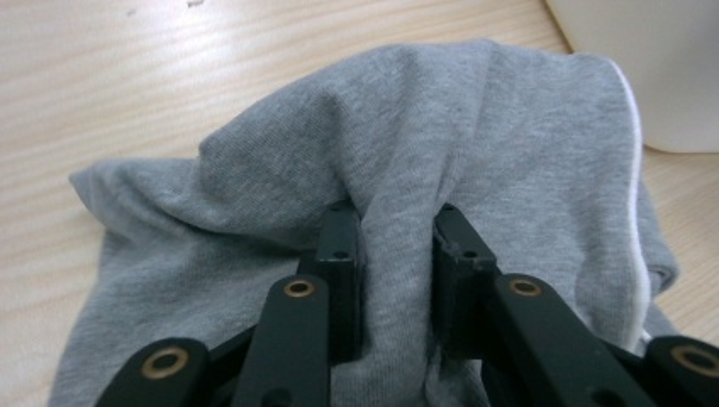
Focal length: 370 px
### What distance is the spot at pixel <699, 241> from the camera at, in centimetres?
17.2 cm.

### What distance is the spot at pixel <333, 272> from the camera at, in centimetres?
7.5 cm.

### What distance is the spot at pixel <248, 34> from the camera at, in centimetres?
19.6 cm.

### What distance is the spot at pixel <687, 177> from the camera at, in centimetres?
19.0 cm.

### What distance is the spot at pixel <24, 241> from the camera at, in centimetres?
13.2 cm.

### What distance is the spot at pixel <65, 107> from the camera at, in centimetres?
16.0 cm.

